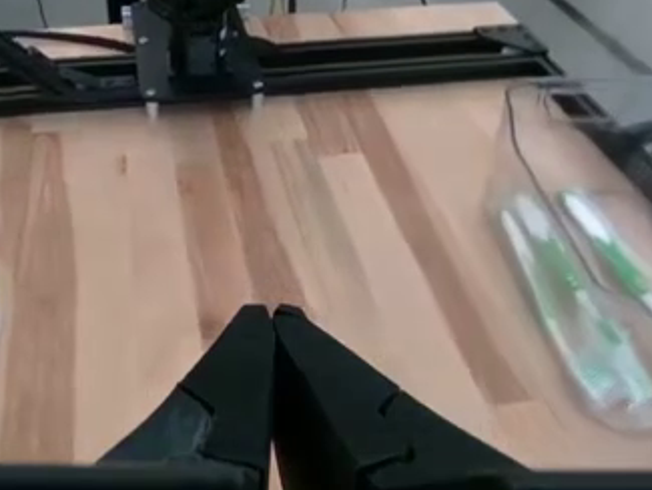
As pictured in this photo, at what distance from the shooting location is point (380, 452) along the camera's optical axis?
63mm

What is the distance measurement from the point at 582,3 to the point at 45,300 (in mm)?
3173

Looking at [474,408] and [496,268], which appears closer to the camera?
[474,408]

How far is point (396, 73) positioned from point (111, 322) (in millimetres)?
418

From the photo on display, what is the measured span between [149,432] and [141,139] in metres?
0.573

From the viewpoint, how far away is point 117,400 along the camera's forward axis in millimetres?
404

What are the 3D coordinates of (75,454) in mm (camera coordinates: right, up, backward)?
(-150, -126, -374)

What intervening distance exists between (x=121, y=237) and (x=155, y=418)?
464mm

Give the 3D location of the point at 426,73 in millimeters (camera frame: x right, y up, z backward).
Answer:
(103, 184, -718)

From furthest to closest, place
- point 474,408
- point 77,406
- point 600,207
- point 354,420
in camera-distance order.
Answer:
point 600,207
point 474,408
point 77,406
point 354,420

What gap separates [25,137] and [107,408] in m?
0.313

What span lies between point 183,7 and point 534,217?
34.9 cm

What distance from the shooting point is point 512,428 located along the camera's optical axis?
43.5 centimetres

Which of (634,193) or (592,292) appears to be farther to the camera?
(634,193)

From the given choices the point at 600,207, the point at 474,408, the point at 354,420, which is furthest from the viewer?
the point at 600,207

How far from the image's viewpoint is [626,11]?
3.087 meters

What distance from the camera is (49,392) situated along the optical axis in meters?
0.400

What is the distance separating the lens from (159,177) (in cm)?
56.3

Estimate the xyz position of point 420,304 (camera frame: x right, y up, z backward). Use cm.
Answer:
(6.6, -4.3, -50.0)

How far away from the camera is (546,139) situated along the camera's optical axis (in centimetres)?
66.8

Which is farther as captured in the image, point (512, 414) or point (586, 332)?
point (586, 332)

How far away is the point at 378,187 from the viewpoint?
58.9 centimetres

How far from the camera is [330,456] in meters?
0.071
